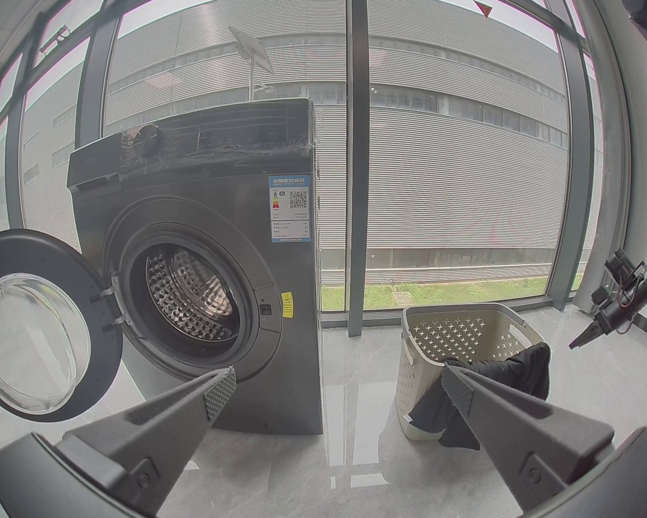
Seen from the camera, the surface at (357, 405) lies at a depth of 67.3 cm.
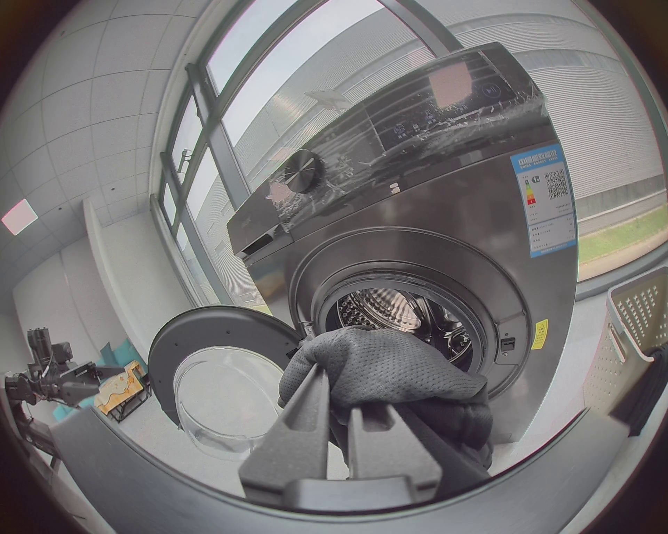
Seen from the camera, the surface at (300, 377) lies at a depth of 8.8 cm.
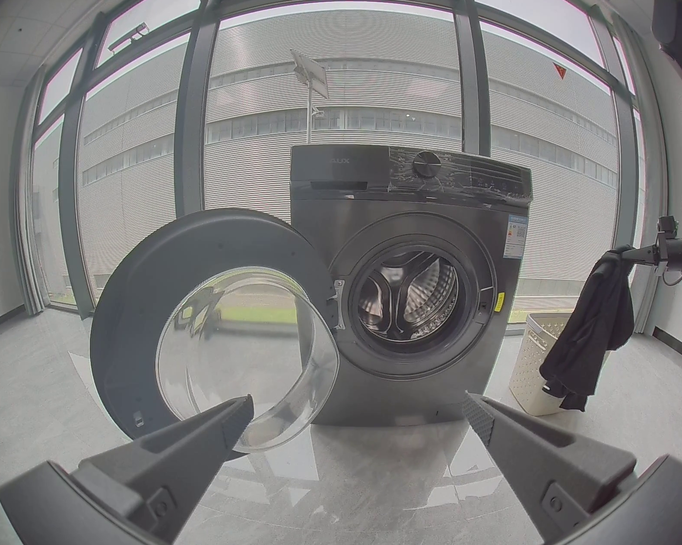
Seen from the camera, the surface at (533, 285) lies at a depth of 114.4 cm.
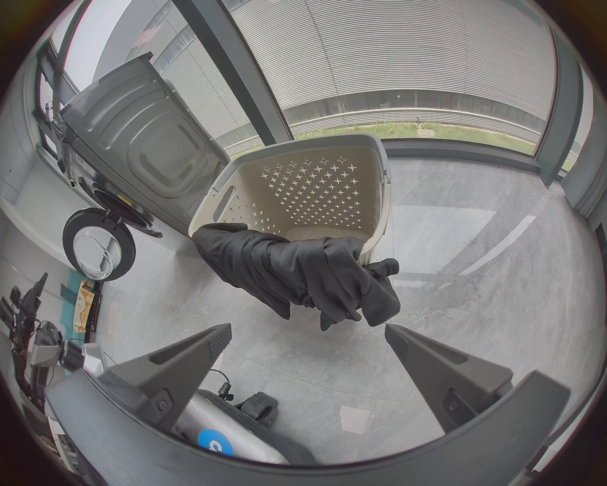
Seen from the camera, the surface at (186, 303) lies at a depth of 69.3 cm.
